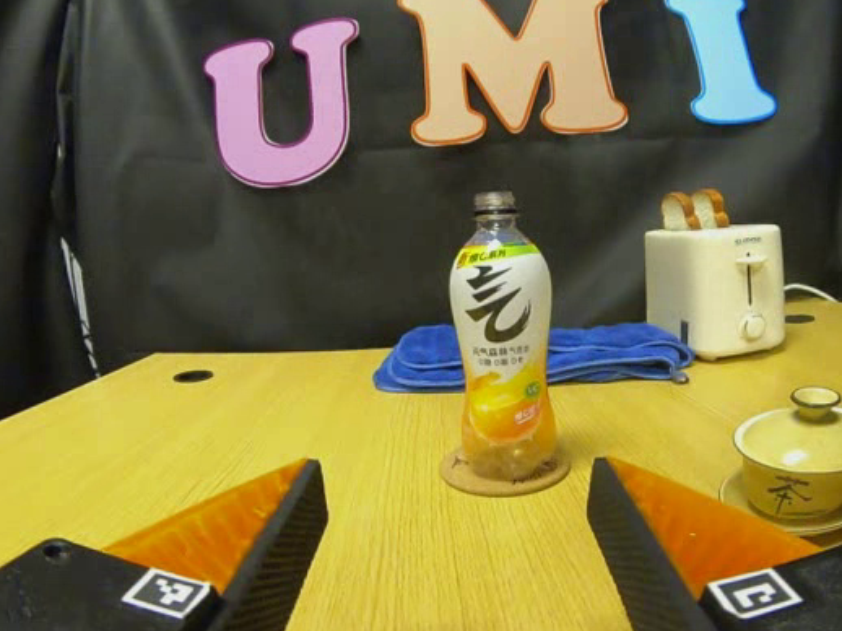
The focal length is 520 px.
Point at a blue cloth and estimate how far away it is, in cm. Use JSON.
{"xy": [602, 352], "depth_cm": 52.7}
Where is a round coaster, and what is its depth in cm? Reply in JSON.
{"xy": [457, 474], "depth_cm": 32.3}
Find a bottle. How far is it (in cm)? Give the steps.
Position in the image: (501, 295)
Opposite edges: (458, 339), (549, 332)
Apparent size = sqrt((549 - 458)^2 + (339 - 332)^2) = 91 px
True size ≈ 5.4 cm
Depth = focal length * true size / apparent size = 520 * 5.4 / 91 = 30.9 cm
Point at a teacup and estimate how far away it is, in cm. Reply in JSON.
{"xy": [805, 433], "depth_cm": 21.8}
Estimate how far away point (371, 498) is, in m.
0.30
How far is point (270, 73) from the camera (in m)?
0.79
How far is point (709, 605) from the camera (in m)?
0.06
